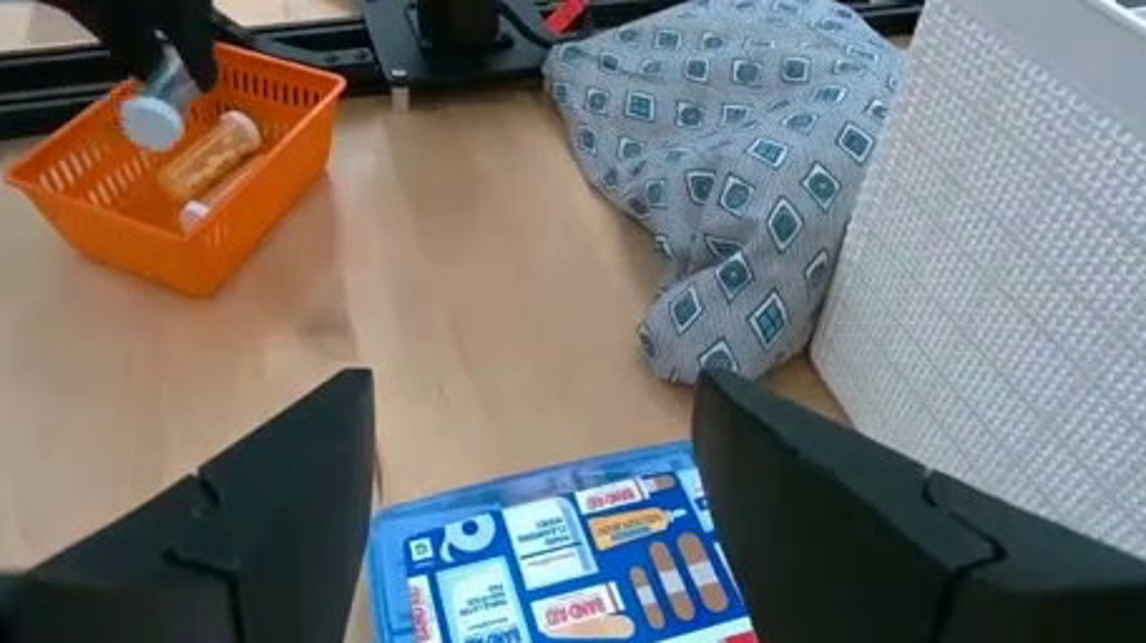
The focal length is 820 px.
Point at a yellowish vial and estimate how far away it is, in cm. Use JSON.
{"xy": [212, 139], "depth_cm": 47.2}
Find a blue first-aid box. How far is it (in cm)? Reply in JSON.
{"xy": [586, 588], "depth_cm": 27.8}
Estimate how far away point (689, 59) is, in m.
0.489
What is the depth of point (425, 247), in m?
0.455
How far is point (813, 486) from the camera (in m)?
0.078
